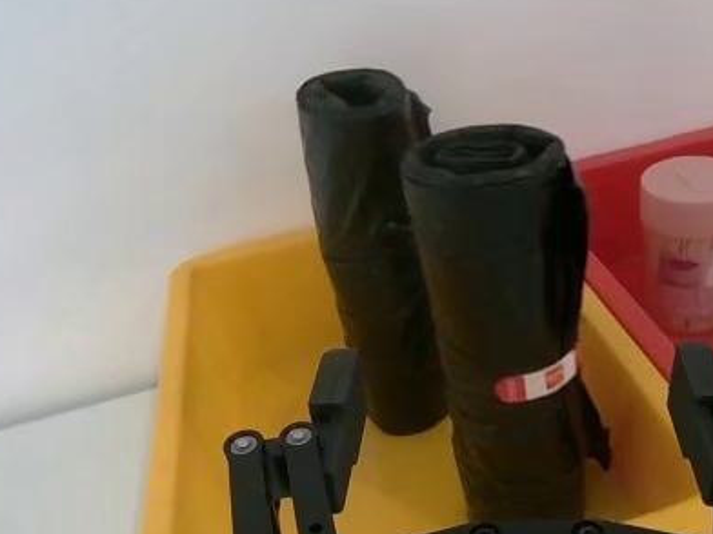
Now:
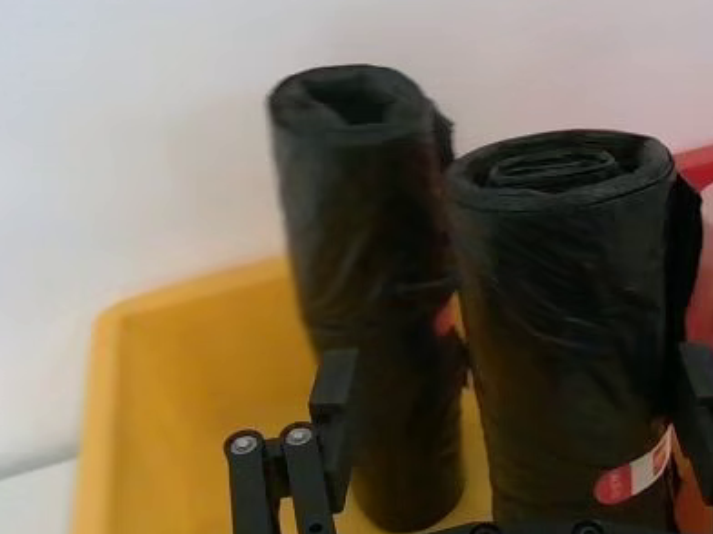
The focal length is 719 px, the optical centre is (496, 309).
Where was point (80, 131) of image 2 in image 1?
[165, 126]
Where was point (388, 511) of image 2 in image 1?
[390, 420]
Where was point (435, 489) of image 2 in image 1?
[427, 398]
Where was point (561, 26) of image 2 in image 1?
[530, 40]
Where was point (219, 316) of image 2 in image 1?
[264, 271]
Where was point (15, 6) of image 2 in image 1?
[124, 37]
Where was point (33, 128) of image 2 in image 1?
[133, 124]
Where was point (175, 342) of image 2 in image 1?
[231, 291]
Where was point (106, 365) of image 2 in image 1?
[180, 304]
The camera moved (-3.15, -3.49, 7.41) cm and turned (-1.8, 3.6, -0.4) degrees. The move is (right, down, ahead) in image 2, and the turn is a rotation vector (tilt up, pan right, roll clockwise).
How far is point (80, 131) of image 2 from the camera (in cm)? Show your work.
Same point in image 1: (165, 126)
Lens distortion: small
Corrected for the turn = (165, 126) rotated by (1.8, -3.6, 0.4) degrees = (107, 93)
Shift in y = 93 - 131 = -38 px
Pixels from centre = 93 - 309 = -216 px
Depth = (focal length * move down - pixels from centre * move ahead) / shift = (719 * (-3.49) - (-216) * 7.41) / (-38) = (-2509.31 - (-1600.56)) / (-38) = -908.75 / (-38) = 23.9 cm
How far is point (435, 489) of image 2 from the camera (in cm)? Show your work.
Same point in image 1: (427, 398)
Lens distortion: small
Corrected for the turn = (427, 398) rotated by (1.8, -3.6, 0.4) degrees = (381, 375)
Shift in y = 375 - 489 = -114 px
Pixels from centre = 375 - 309 = 66 px
Depth = (focal length * move down - pixels from centre * move ahead) / shift = (719 * (-3.49) - 66 * 7.41) / (-114) = (-2509.31 - 489.06) / (-114) = -2998.37 / (-114) = 26.3 cm
